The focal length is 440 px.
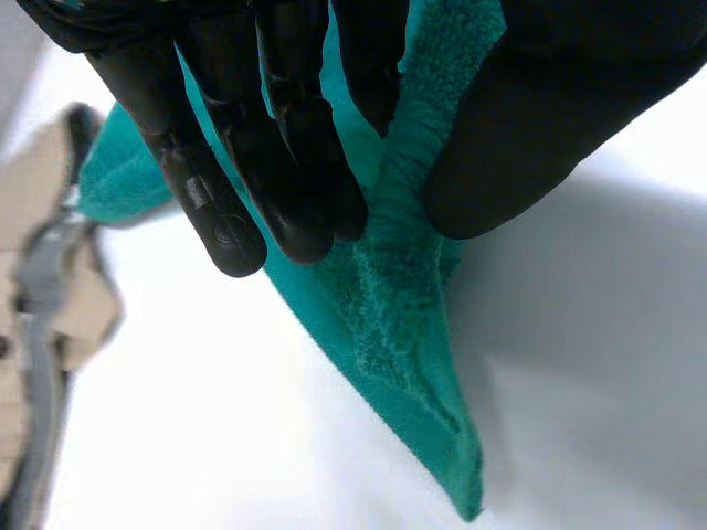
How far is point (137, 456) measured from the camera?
0.24 meters

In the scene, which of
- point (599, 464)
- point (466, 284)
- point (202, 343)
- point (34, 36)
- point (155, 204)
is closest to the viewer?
point (599, 464)

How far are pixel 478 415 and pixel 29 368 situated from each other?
31.5 cm

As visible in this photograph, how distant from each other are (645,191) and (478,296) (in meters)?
0.07

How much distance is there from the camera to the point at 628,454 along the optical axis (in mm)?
144

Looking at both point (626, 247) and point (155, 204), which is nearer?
point (626, 247)

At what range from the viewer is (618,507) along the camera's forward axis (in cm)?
14.2

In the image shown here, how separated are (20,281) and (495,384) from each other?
332mm

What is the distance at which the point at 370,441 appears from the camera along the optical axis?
0.18m

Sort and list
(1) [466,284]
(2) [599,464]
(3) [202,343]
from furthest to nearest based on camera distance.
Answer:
(3) [202,343], (1) [466,284], (2) [599,464]

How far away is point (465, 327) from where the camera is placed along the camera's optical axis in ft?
0.57

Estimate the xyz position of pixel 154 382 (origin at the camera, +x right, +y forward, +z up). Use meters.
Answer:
(-0.117, 0.251, -0.066)

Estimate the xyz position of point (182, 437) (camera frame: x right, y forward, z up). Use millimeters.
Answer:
(-92, 231, -91)

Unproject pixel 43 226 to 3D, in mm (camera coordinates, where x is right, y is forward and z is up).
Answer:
(-250, 345, 34)

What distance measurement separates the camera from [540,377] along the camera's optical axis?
0.16m

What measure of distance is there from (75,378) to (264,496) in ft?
0.57

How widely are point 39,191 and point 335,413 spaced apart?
331 millimetres

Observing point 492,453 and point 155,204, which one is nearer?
point 492,453

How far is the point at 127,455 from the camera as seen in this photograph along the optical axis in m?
0.25

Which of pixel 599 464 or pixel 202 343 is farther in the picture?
pixel 202 343

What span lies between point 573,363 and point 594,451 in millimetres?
30

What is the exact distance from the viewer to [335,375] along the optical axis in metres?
0.20

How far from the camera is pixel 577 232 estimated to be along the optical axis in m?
0.16
